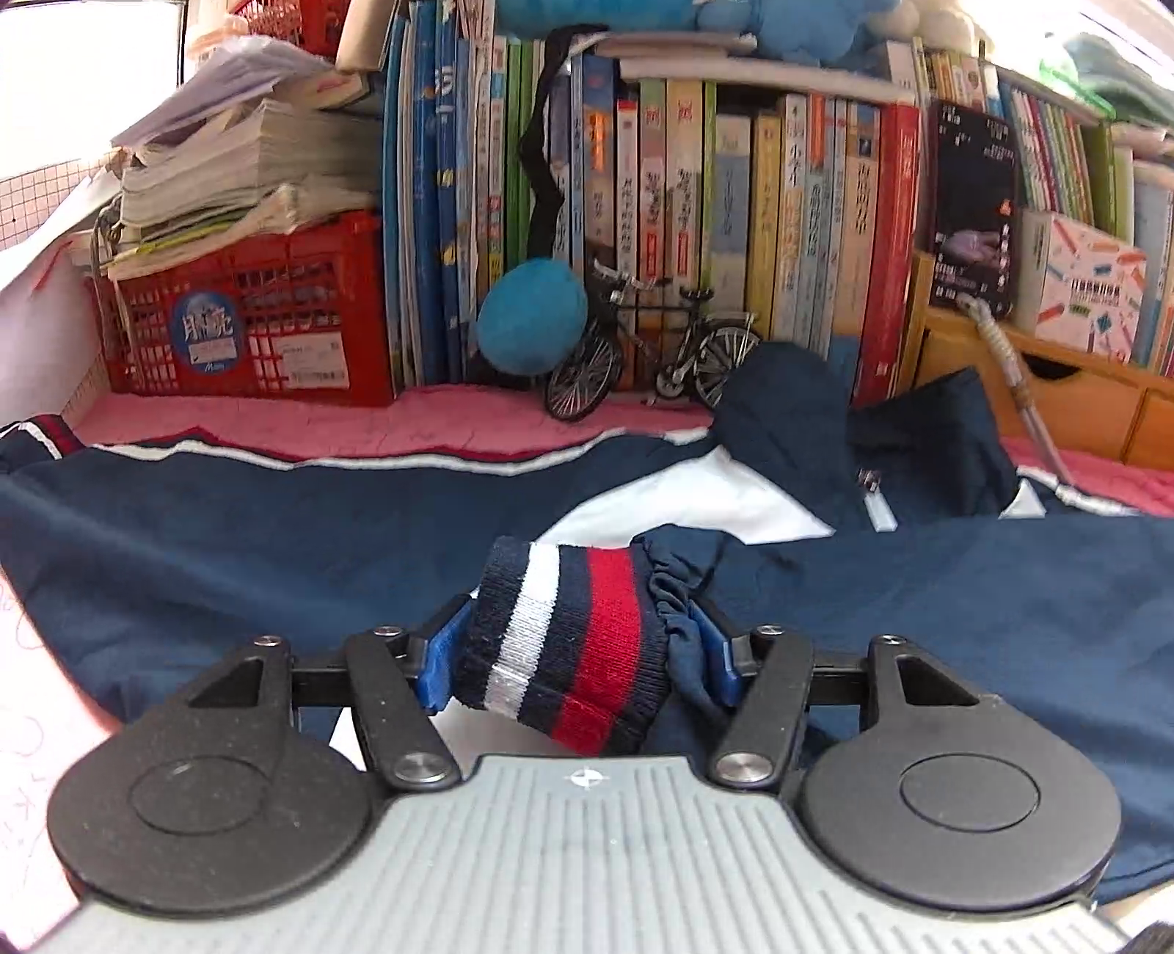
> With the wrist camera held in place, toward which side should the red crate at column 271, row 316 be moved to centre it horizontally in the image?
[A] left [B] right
B
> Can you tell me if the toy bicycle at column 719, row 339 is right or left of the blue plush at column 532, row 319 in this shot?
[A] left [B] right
B
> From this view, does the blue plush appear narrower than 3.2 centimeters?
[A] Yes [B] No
B
